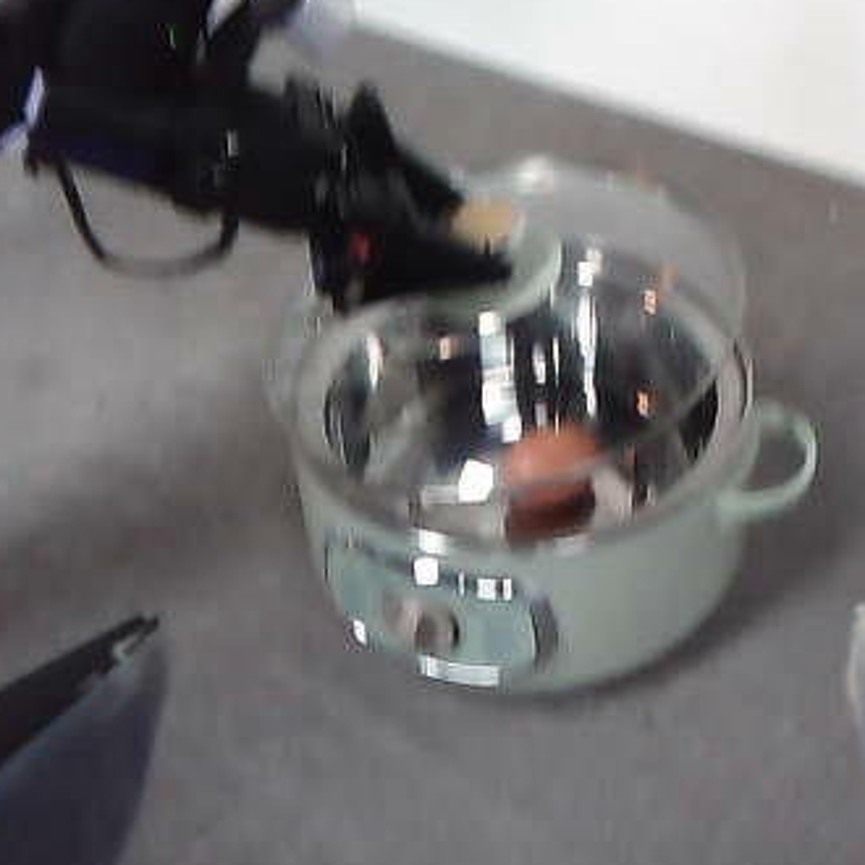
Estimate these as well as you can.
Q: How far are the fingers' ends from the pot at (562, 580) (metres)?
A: about 0.405 metres
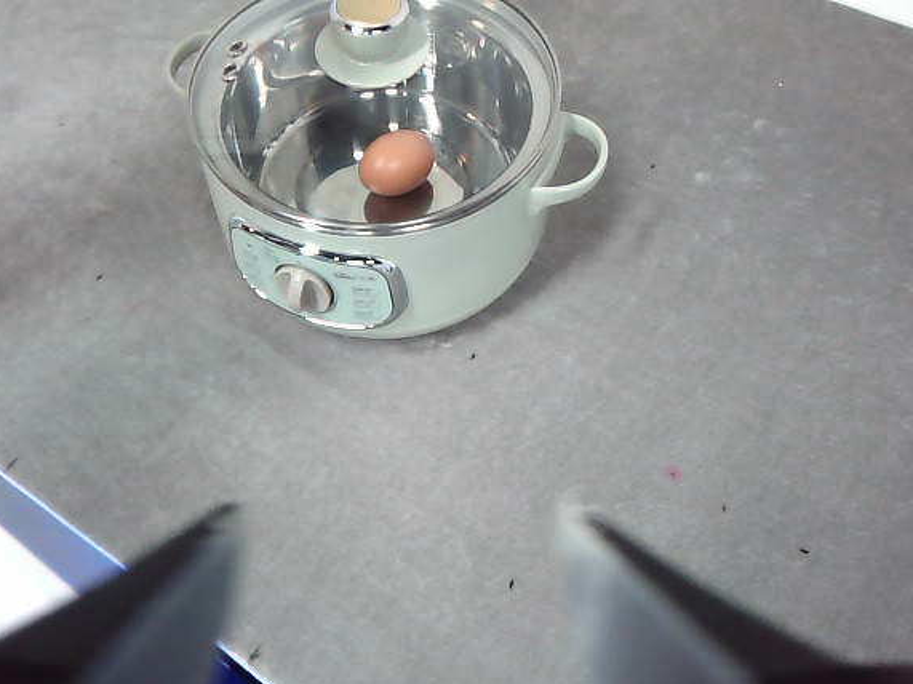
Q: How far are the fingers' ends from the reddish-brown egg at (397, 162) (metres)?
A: about 0.415 metres
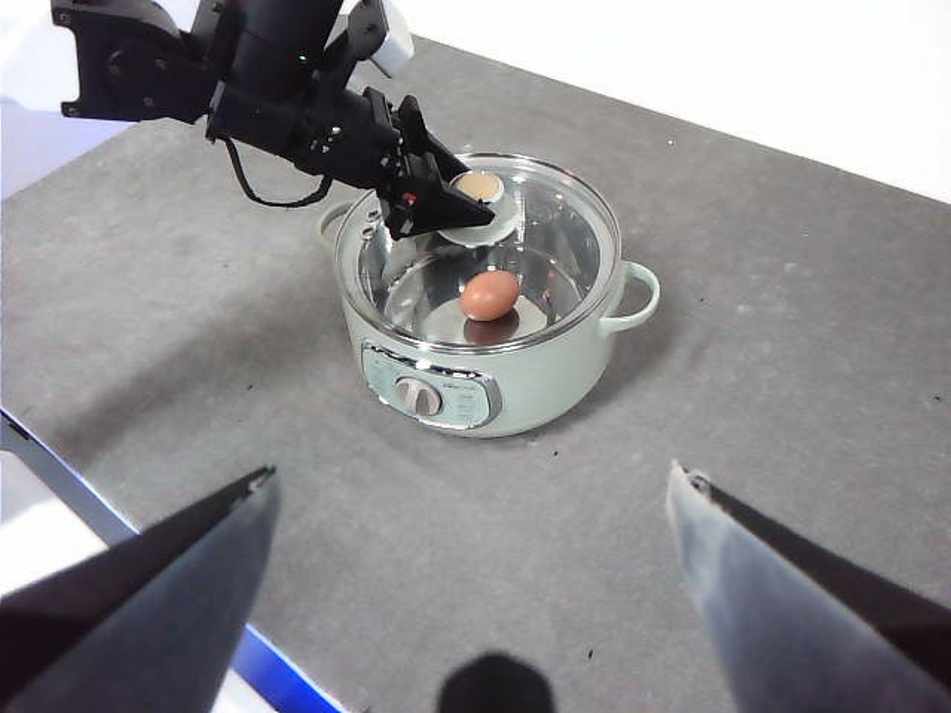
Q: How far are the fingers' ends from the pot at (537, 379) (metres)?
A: about 0.388 metres
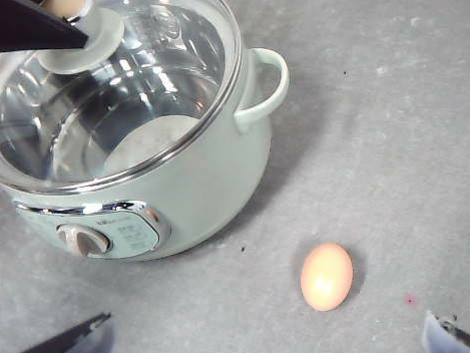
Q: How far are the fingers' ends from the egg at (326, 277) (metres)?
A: about 0.236 metres
